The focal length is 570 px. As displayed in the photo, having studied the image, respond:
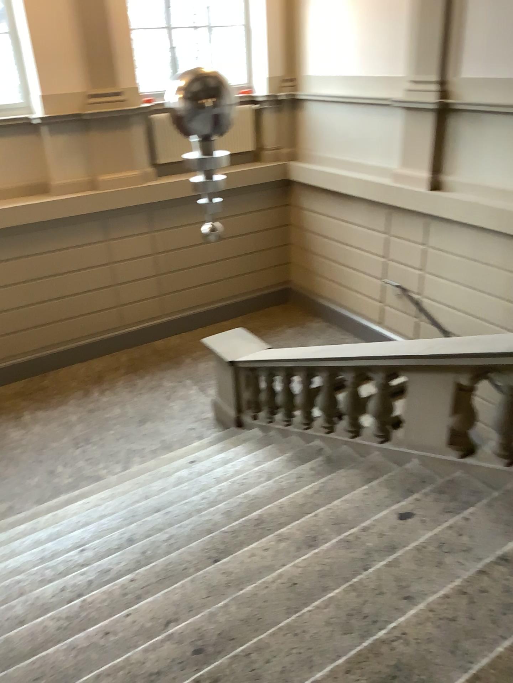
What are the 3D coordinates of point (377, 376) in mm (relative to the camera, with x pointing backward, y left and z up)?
(-3920, -838, -291)

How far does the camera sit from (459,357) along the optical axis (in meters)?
3.10

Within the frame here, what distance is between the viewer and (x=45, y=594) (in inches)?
125

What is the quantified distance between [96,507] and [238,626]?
2.32 m

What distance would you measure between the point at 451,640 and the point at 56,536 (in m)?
2.92

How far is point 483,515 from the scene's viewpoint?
110 inches

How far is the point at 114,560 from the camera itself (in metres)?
3.37

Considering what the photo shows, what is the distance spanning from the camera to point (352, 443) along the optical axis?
423 centimetres

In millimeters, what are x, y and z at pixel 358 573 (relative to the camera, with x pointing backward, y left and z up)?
(-2541, -459, -1073)

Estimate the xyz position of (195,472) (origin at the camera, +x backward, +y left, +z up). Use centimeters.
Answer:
(-468, 50, -114)

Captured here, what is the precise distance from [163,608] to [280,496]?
46.6 inches

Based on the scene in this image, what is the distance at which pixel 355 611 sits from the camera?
2301 mm

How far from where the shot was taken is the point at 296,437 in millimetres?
4859

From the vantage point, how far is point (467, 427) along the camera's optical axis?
3.27 meters

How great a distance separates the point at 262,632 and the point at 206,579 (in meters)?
0.64

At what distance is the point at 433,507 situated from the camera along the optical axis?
300cm

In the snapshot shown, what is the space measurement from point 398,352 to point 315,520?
1.11 metres
